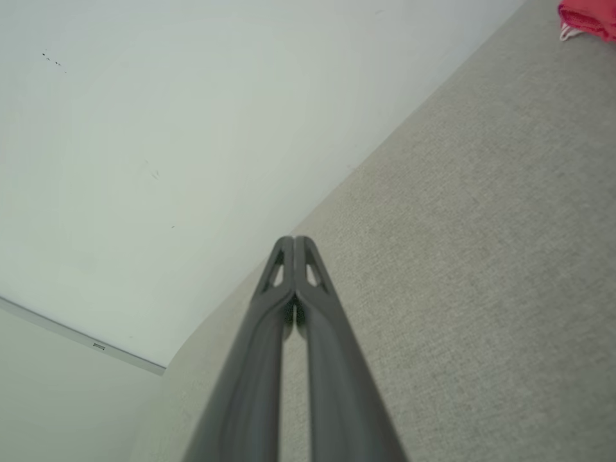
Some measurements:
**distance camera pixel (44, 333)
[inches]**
about 37.4 inches

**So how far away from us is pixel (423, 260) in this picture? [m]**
about 0.240 metres

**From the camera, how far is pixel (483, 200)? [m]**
about 0.227 metres

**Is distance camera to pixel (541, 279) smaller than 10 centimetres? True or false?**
false

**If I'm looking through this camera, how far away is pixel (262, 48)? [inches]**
about 20.5 inches

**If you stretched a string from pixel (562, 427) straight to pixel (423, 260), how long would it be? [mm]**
about 124 millimetres

